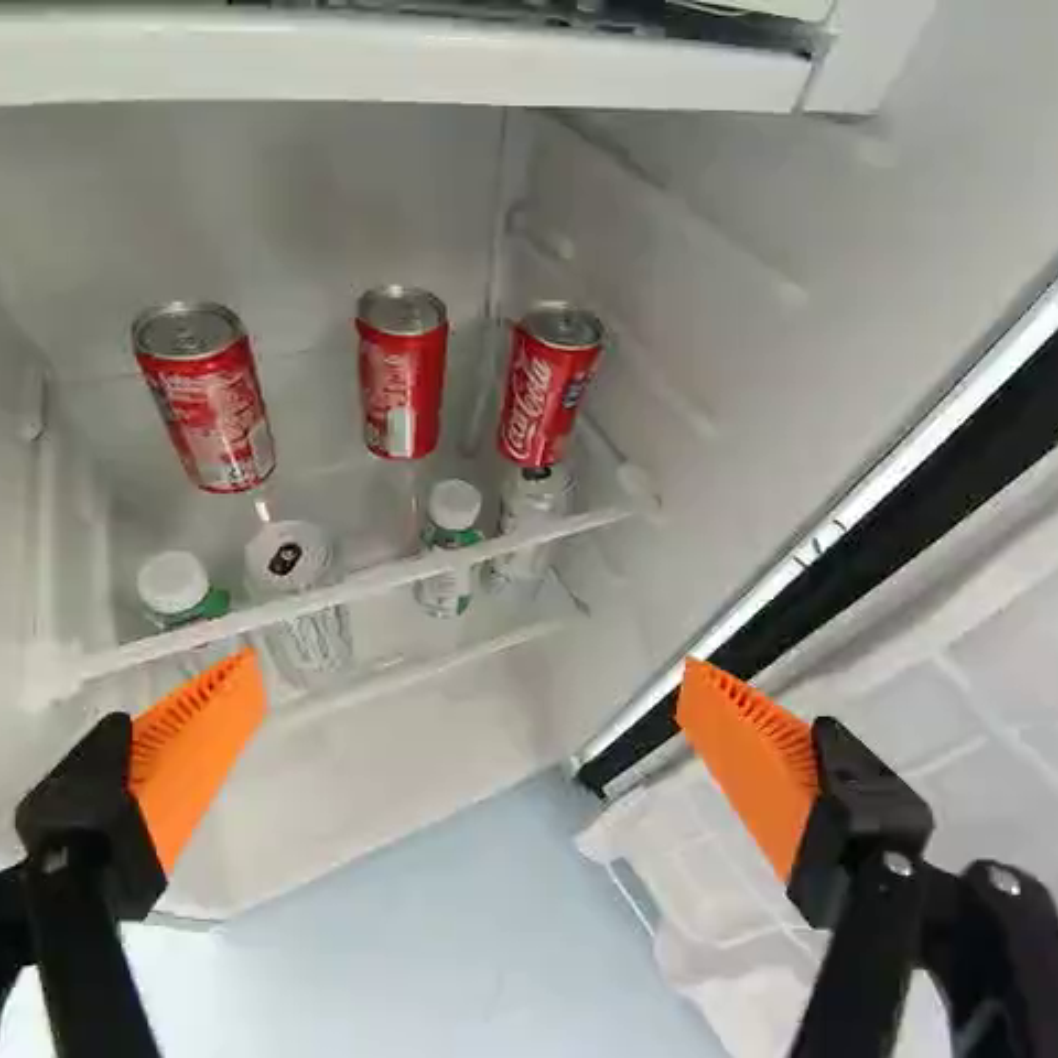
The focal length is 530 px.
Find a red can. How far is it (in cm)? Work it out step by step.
Location: (188, 342)
Opposite edges: (162, 414), (256, 375)
Size in pixels = sqrt((256 - 162)^2 + (414 - 375)^2) = 102 px
Real size: about 5.5 cm
Distance = focal length * real size / size in pixels = 530 * 5.5 / 102 = 28.6 cm
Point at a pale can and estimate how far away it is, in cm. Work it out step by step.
Location: (556, 342)
Opposite edges: (514, 461), (570, 305)
Size in pixels = sqrt((570 - 514)^2 + (461 - 305)^2) = 166 px
Real size: about 10.9 cm
Distance = focal length * real size / size in pixels = 530 * 10.9 / 166 = 34.8 cm
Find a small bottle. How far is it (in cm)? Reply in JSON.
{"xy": [452, 505], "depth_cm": 40.3}
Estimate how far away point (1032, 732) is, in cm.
18.7
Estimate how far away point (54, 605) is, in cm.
28.9
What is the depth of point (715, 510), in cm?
34.6
